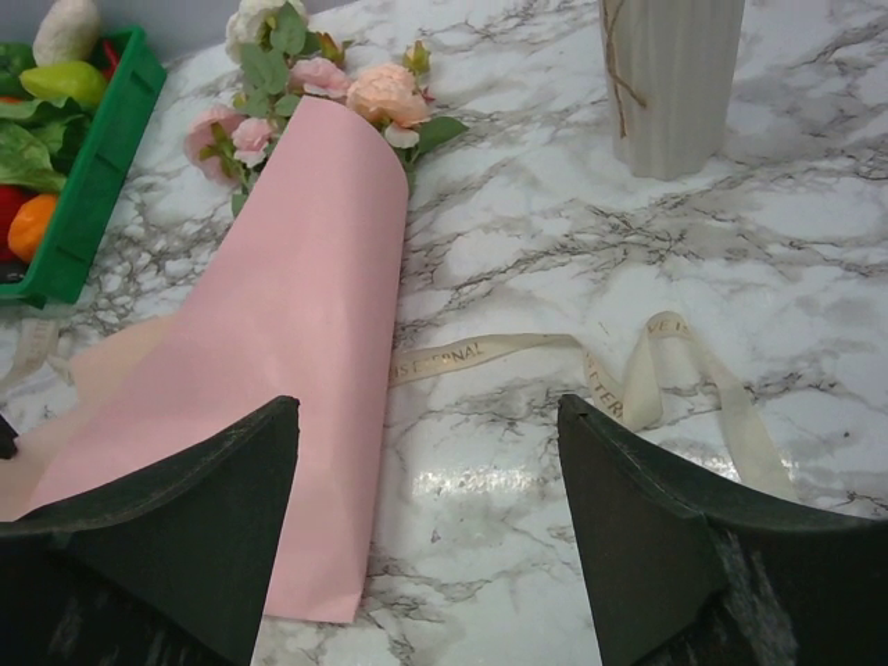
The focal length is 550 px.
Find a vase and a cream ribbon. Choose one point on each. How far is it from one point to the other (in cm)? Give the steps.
Vase: pixel (673, 83), depth ~ 33.7 cm
Cream ribbon: pixel (652, 376), depth ~ 35.9 cm
Difference in the image plane ~ 18.4 cm
Depth difference = 35.9 - 33.7 = 2.2 cm
Straight-line distance = sqrt(difference in the image plane**2 + depth difference**2) = sqrt(18.4**2 + 2.2**2) = 18.5 cm
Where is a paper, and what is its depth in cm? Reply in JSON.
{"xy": [293, 348], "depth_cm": 38.3}
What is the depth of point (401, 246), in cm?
45.5
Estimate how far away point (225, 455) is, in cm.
10.0
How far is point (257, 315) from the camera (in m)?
0.39
